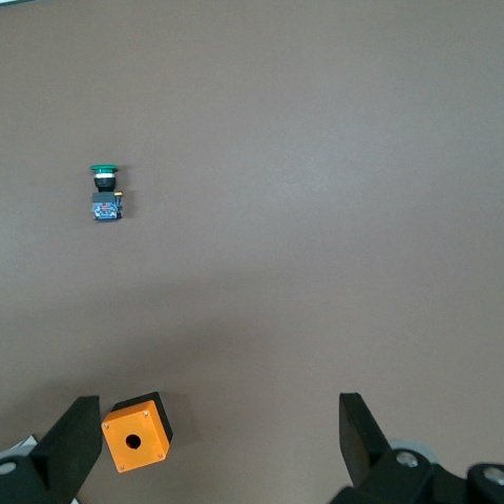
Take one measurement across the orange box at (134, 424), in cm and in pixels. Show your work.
Actual span ~ 9.4 cm
Edges: (127, 401), (148, 464)
Apparent span = sqrt((148 - 127)**2 + (464 - 401)**2) = 66 px
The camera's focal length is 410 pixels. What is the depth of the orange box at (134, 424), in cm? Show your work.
Depth = focal length * actual span / apparent span = 410 * 9.4 / 66 = 58.4 cm
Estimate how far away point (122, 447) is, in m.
0.57
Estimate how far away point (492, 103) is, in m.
0.58
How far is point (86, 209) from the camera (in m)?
0.60
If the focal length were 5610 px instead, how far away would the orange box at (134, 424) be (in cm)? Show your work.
Depth = focal length * actual span / apparent span = 5610 * 9.4 / 66 = 799.0 cm
